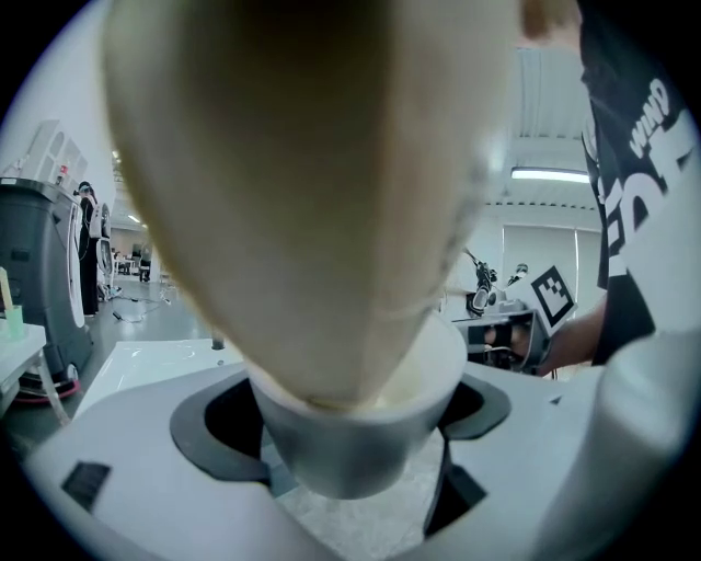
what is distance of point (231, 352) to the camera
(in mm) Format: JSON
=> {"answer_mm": 451}
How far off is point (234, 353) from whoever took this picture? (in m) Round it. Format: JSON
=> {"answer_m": 0.46}
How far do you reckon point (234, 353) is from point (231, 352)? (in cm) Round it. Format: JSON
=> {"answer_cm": 1}
